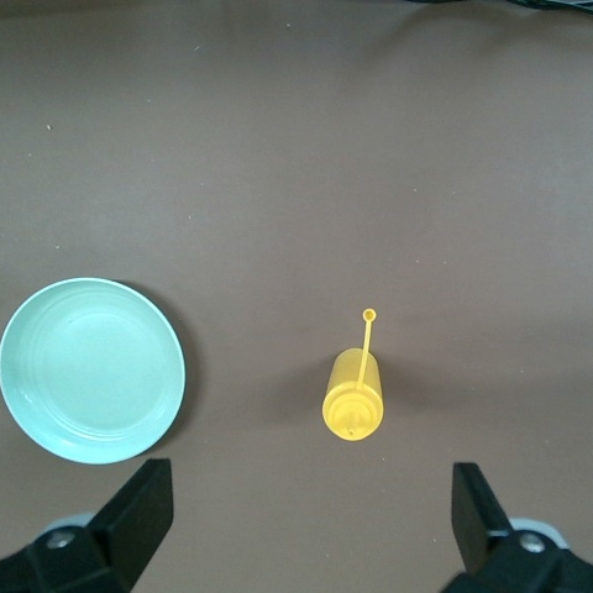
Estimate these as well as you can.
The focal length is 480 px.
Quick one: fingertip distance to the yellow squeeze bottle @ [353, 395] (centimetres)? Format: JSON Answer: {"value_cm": 20.2}
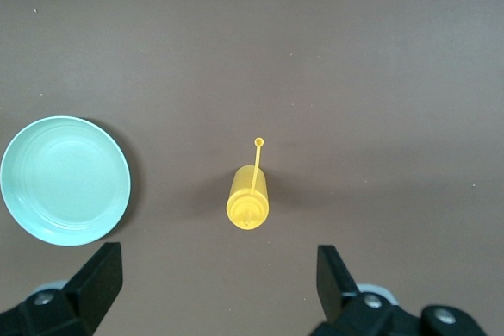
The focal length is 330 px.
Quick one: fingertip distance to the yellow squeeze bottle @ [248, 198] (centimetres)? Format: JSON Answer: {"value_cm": 20.3}
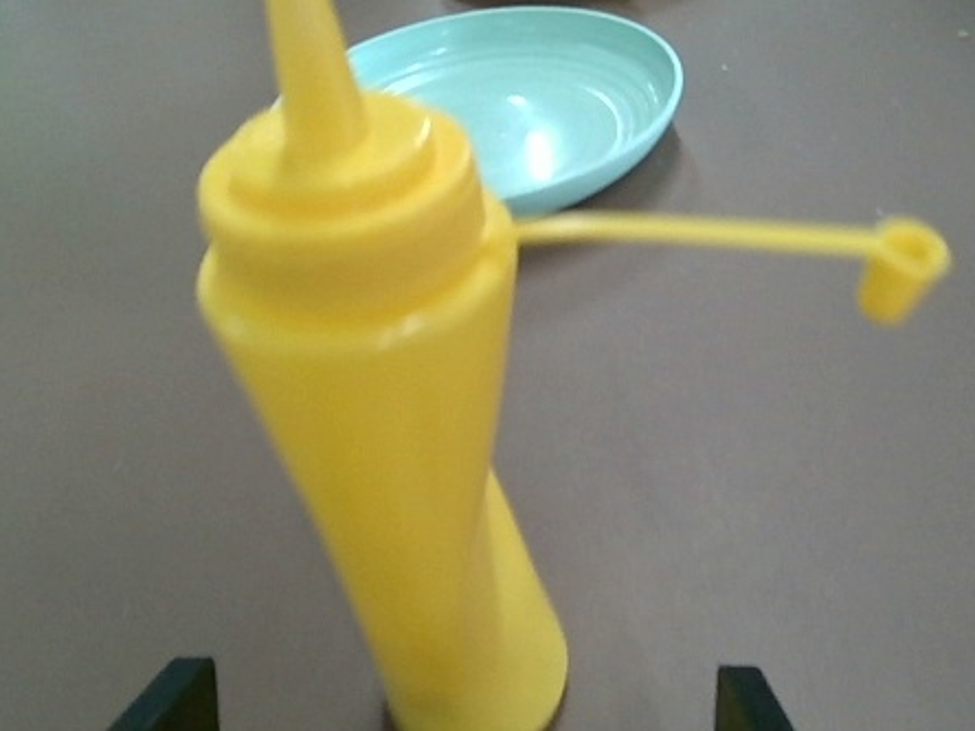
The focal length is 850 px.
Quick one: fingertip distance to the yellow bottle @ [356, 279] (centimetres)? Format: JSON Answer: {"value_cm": 9.5}
